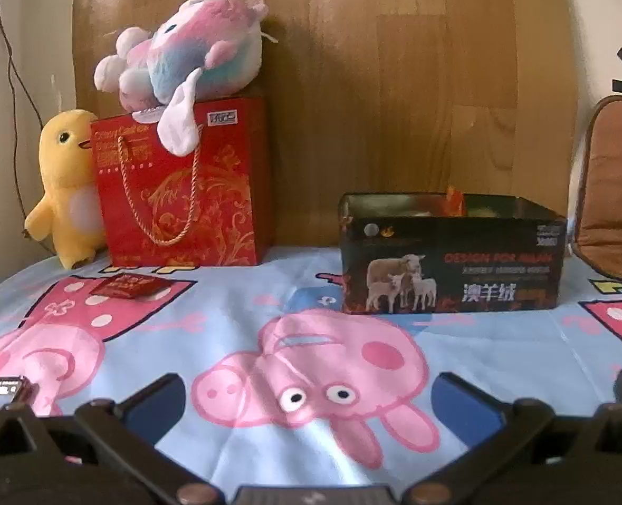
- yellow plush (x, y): column 64, row 186
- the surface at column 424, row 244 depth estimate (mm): 304
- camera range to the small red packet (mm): 393
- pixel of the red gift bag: column 182, row 186
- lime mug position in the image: not in this picture
